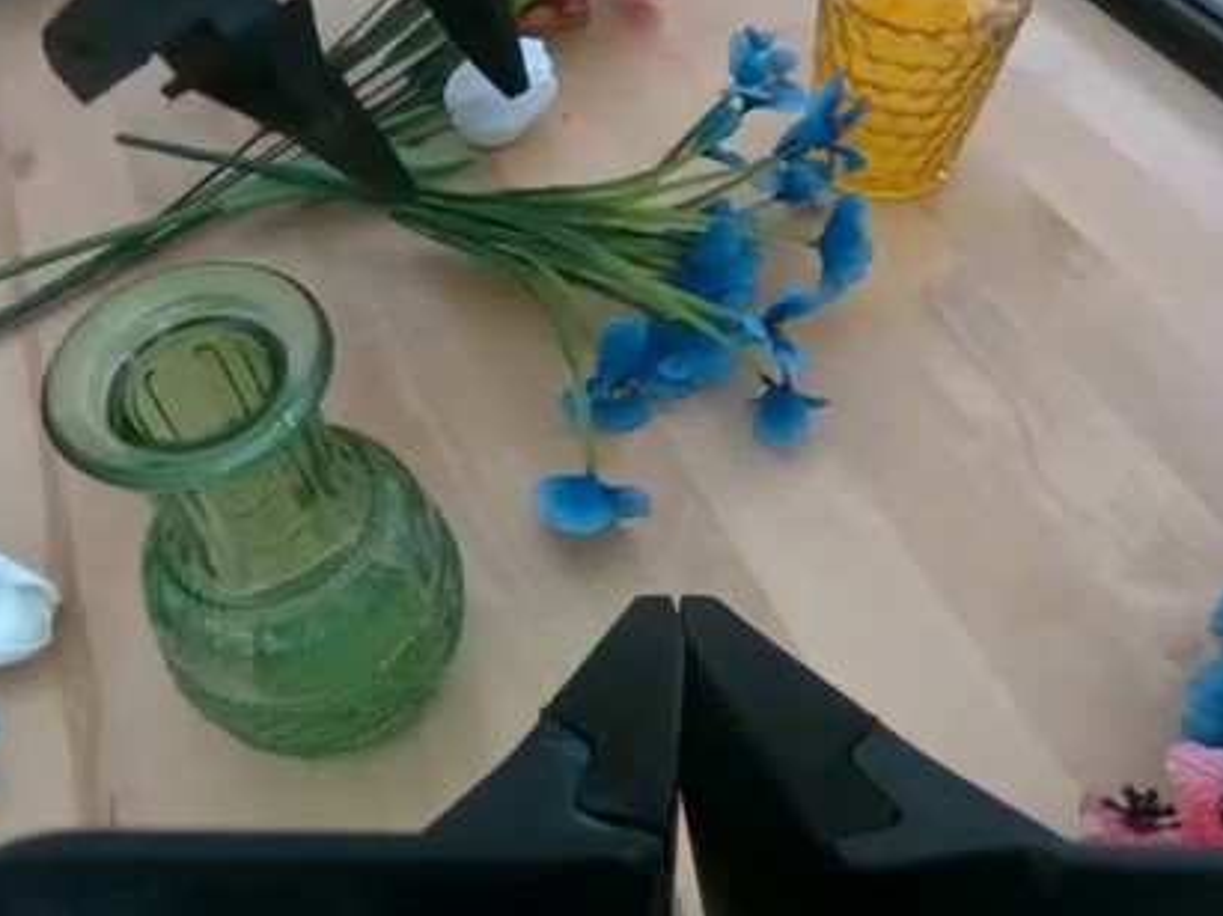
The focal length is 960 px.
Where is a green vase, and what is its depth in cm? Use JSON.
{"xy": [263, 521], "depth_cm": 18.4}
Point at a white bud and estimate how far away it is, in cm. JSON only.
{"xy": [498, 105], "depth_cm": 38.6}
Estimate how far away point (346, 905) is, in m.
0.035
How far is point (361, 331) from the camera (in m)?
0.348
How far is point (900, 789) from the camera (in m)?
0.063
